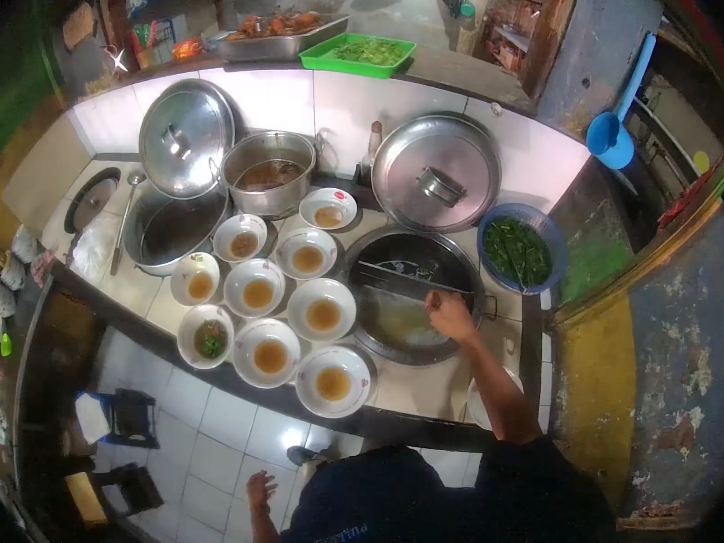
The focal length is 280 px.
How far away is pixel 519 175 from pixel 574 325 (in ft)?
4.228

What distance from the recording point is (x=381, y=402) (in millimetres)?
587

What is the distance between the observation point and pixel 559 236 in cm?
73.3

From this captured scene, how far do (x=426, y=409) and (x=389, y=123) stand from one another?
72.9 cm

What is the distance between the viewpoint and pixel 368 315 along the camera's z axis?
33.84 inches

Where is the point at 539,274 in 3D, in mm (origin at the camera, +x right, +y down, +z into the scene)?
(522, 13, 698)

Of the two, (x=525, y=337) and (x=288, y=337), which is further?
(x=525, y=337)

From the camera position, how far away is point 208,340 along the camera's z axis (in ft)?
1.936

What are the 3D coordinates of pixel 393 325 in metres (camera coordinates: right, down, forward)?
(0.097, 0.165, 0.839)

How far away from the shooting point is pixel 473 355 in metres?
0.449

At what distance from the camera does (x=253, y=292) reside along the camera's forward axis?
662mm

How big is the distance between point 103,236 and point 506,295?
4.552 ft

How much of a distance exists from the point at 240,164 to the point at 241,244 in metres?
0.276

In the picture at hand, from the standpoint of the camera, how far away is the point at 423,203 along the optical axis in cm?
73.3

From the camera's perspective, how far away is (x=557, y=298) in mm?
1655

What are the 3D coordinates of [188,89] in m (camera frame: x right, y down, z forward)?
(-0.549, -0.573, 0.612)

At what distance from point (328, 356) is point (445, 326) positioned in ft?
0.859

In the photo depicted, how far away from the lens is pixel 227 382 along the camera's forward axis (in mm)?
620

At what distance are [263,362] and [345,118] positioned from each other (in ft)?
2.190
